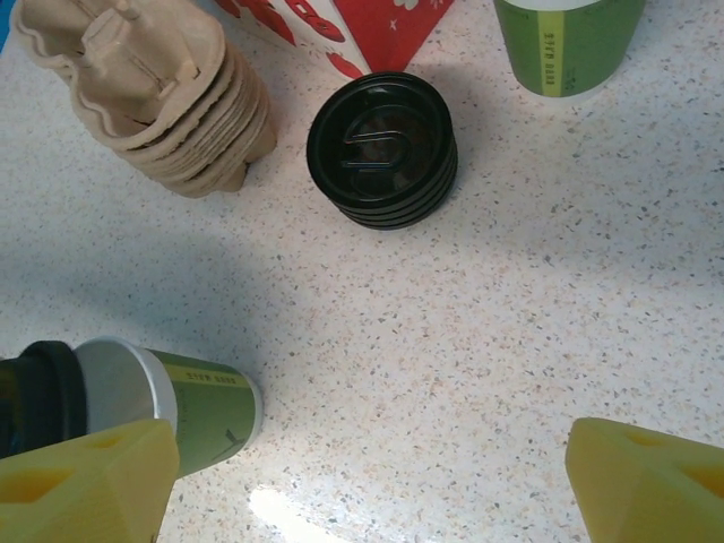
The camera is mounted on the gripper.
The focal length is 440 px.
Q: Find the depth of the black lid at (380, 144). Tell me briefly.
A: Estimated at 280mm.
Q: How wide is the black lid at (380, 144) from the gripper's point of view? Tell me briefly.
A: It measures about 91mm.
